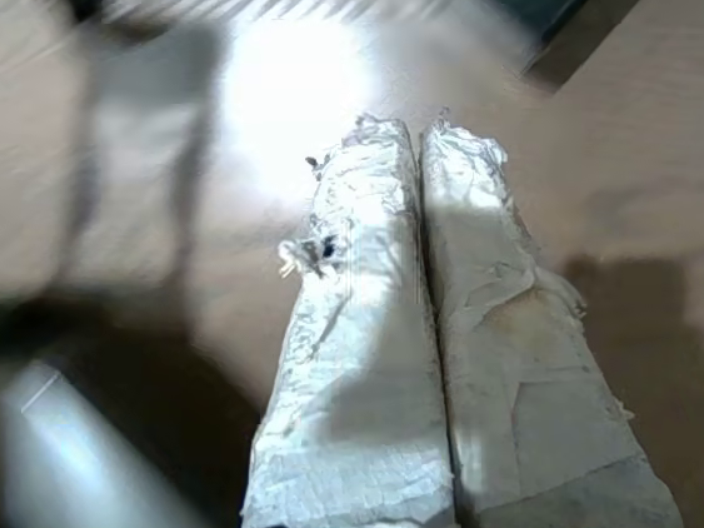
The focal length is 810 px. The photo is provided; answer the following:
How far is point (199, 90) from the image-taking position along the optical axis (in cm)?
67.6

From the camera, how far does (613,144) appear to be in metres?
0.646

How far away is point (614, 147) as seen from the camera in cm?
64.6

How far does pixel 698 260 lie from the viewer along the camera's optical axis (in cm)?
64.9

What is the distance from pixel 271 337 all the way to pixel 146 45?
0.885ft

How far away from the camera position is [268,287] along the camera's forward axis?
68.8 cm

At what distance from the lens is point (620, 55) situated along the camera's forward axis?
0.638 meters

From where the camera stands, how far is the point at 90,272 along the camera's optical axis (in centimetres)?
70.2

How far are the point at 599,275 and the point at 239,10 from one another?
0.369m

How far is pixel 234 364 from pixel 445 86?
0.961 ft

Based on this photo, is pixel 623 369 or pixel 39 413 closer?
pixel 39 413

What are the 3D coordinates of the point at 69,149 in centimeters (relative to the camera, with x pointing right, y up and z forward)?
(-24.5, 9.9, 69.2)

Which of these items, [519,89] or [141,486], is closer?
[141,486]

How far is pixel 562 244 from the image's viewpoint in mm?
660

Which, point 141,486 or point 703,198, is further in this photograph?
point 703,198

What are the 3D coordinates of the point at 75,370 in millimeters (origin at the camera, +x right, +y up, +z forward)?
(-161, -62, 475)

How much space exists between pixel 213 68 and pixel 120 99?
85 millimetres

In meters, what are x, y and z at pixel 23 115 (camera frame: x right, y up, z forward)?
(-0.287, 0.129, 0.693)

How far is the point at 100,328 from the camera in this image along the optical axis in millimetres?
706

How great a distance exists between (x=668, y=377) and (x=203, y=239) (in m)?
0.398

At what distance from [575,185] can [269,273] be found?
10.34 inches
